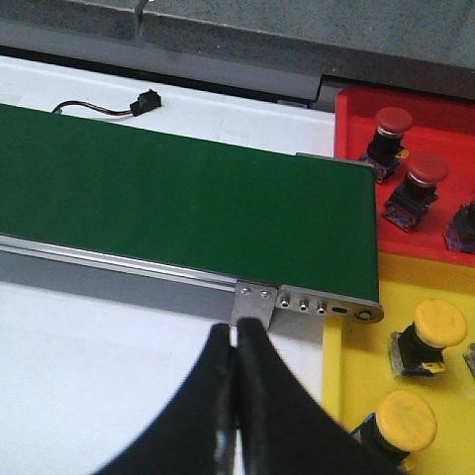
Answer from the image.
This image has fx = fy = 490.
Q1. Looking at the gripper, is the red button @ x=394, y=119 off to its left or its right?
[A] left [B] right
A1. B

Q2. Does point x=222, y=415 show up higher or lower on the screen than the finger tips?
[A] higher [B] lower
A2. B

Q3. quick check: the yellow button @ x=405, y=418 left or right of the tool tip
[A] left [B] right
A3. B

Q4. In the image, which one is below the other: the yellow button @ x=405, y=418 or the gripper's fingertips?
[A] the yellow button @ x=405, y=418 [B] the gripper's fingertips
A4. A

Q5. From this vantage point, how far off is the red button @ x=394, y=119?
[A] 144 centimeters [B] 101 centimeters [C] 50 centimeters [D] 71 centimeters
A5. C

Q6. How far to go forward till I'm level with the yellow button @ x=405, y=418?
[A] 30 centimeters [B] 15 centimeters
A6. B

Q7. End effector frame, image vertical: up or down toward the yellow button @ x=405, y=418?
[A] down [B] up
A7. A

